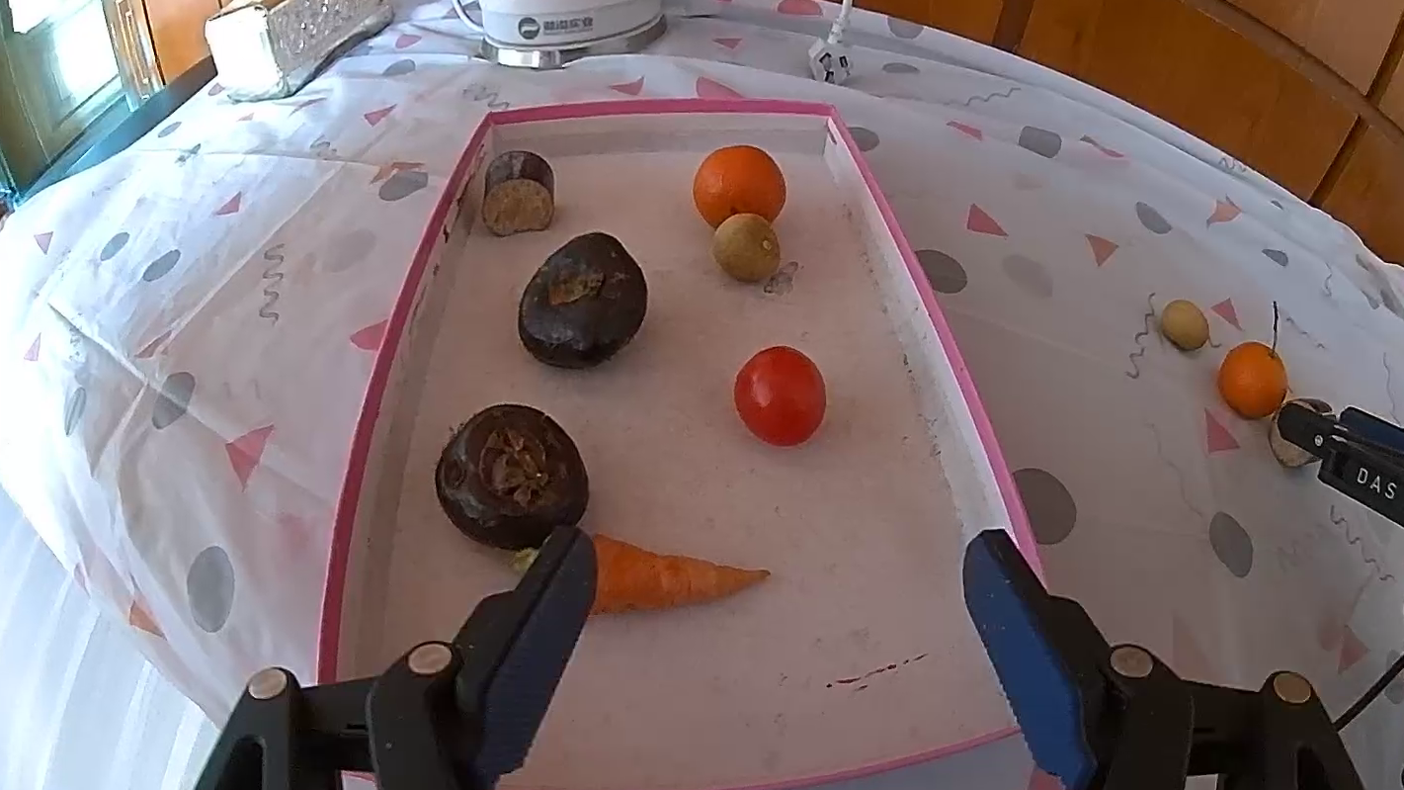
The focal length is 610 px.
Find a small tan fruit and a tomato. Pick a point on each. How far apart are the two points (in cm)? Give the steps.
Small tan fruit: at (747, 252), depth ~ 23.0 cm
Tomato: at (781, 395), depth ~ 18.2 cm
Gap in the image plane ~ 5.4 cm
Depth gap = 23.0 - 18.2 = 4.8 cm
Straight-line distance = sqrt(gap in the image plane**2 + depth gap**2) = sqrt(5.4**2 + 4.8**2) = 7.2 cm
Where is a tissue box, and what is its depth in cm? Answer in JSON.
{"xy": [319, 2], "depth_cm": 34.6}
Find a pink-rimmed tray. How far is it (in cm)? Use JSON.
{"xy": [852, 662], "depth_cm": 15.4}
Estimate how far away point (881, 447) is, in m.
0.202
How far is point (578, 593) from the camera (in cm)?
10.0
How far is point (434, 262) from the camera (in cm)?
21.0
